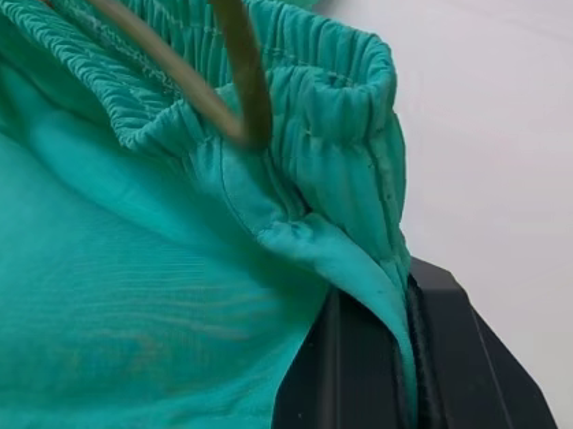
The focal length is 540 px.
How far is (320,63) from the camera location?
8.0 cm

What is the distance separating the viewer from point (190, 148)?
0.286 ft

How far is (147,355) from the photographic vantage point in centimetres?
9.9

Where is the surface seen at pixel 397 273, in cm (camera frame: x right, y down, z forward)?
(1.5, 0.8, 7.2)

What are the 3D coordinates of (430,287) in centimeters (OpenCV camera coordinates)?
(1.9, 1.0, 7.1)

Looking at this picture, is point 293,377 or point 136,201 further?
point 136,201

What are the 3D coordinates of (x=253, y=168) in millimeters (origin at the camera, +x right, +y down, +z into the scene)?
(-5, -7, 80)

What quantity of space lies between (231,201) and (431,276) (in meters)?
0.031

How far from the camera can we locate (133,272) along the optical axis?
108 millimetres

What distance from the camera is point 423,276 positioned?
0.239ft

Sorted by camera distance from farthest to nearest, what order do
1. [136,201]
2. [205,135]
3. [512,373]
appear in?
[136,201], [205,135], [512,373]

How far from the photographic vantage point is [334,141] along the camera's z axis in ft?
0.233

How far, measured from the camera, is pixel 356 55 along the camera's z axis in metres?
0.077

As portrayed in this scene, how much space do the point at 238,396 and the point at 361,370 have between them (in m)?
0.040

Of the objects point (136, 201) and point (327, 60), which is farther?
point (136, 201)

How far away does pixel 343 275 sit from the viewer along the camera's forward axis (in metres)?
0.069

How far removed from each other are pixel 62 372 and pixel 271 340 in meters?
0.039

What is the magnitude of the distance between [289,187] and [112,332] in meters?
0.046

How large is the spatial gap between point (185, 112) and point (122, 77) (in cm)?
2.8

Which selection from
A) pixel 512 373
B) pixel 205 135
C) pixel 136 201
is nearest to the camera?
pixel 512 373

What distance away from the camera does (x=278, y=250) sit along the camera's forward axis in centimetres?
7.7

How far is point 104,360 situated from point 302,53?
64 millimetres
